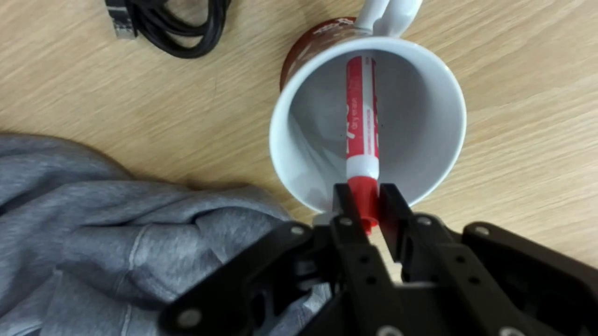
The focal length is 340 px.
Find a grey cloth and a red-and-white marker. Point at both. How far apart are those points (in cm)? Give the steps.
Grey cloth: at (115, 239), depth: about 22.4 cm
Red-and-white marker: at (362, 113), depth: about 17.4 cm
Offset in the image plane: about 17.0 cm
Depth offset = 22.4 - 17.4 = 5.0 cm
Distance = sqrt(offset in the image plane^2 + depth offset^2) = sqrt(17.0^2 + 5.0^2) = 17.7 cm
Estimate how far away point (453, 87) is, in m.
0.158
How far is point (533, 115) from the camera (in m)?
0.251
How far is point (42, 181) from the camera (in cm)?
22.9
